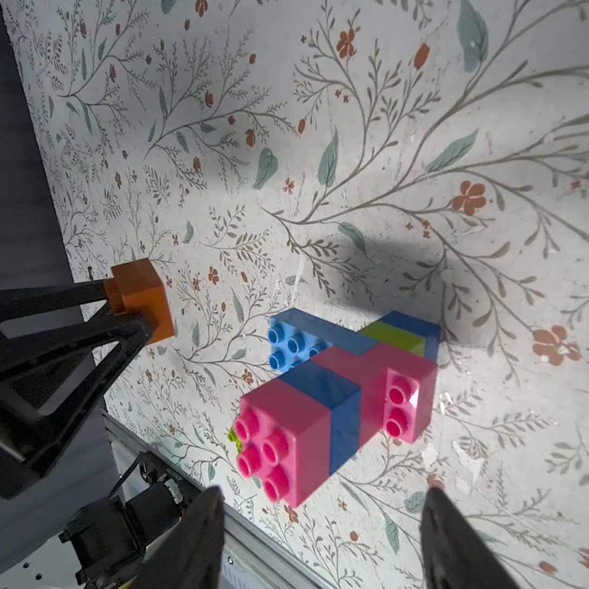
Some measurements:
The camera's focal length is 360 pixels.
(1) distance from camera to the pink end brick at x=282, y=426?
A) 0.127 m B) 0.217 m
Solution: A
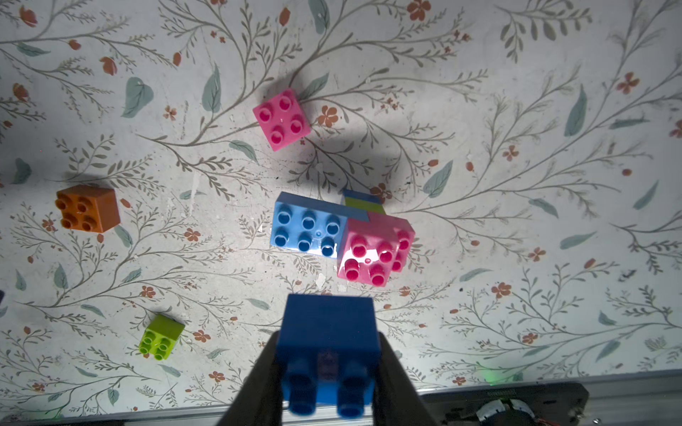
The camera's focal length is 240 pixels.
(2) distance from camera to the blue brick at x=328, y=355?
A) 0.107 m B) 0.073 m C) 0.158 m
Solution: B
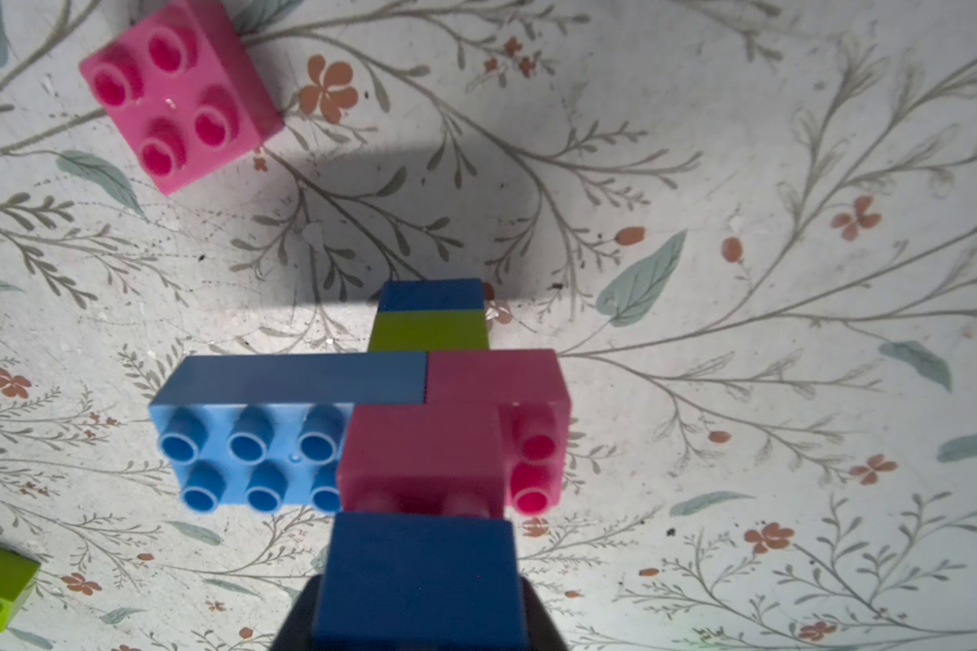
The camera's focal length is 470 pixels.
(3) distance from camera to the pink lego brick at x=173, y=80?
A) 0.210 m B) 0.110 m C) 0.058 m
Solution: B
